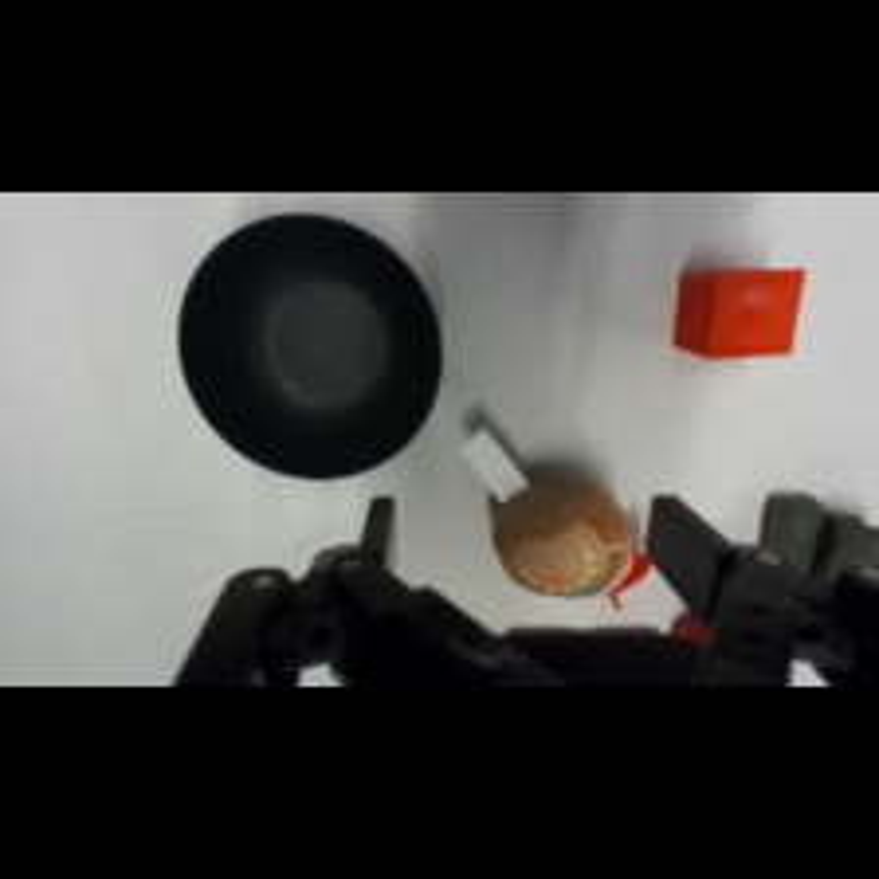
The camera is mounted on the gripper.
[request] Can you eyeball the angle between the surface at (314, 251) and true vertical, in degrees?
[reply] 23
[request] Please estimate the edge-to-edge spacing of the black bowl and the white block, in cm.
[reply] 4.1
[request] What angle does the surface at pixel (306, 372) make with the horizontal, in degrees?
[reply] 3
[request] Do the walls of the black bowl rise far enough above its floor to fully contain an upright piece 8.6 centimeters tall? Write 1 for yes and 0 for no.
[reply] 0
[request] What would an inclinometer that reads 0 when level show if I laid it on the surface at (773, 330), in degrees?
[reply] 5
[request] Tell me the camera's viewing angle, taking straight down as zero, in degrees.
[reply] 17
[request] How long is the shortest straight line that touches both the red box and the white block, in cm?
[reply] 14.6
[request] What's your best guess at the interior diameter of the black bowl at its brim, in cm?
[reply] 16.5
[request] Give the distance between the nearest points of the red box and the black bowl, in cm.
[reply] 17.4
